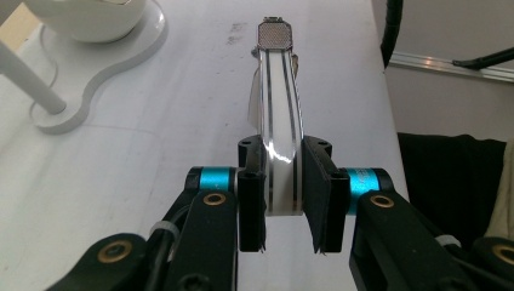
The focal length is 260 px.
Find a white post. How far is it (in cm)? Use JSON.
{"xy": [16, 70], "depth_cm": 24.4}
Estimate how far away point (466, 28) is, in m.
1.29
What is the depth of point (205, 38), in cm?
37.9
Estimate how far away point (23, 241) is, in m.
0.24
